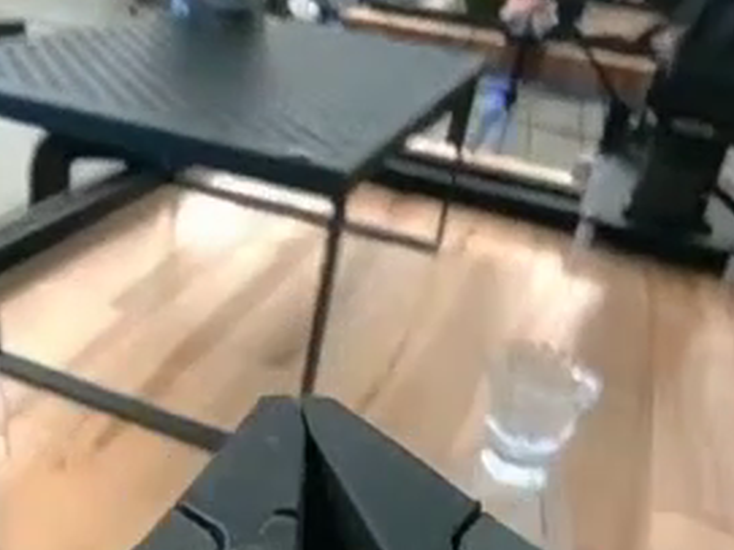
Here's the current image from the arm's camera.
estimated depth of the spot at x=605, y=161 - 80.0 centimetres.
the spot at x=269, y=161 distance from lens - 33.1 centimetres.
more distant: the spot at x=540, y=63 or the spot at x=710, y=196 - The spot at x=540, y=63.
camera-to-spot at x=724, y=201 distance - 73.1 centimetres.
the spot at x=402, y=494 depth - 7.9 centimetres.
